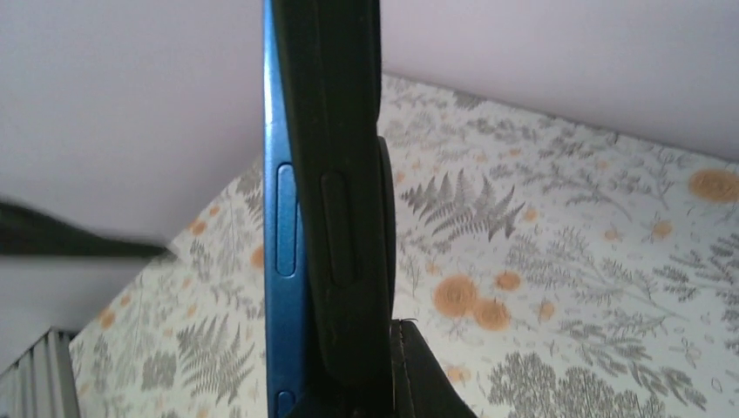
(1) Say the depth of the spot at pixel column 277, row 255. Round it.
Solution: around 6 centimetres
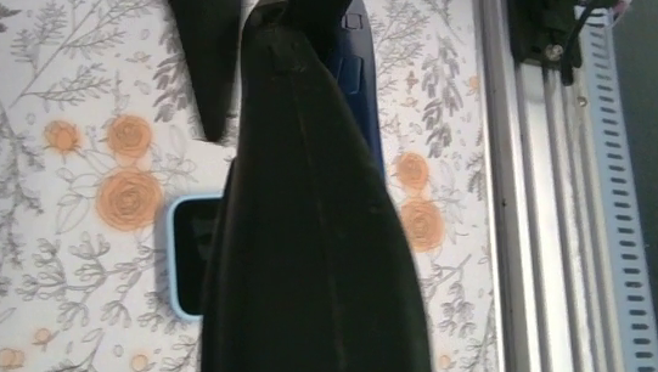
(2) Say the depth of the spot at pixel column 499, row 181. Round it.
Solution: around 43 centimetres
